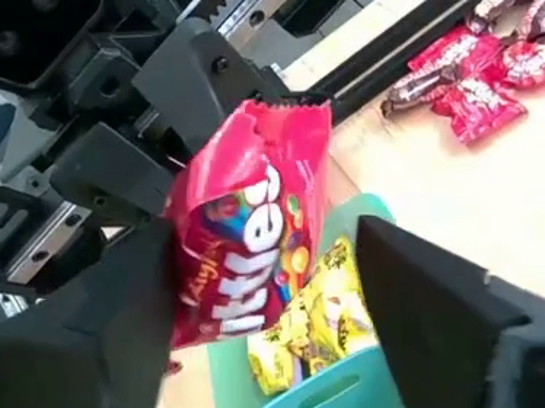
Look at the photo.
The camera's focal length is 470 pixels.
Operator: What planar nudge makes the fingers point straight at the red candy packet at [245, 206]?
Robot: 0.3 inches left, then 0.6 inches up
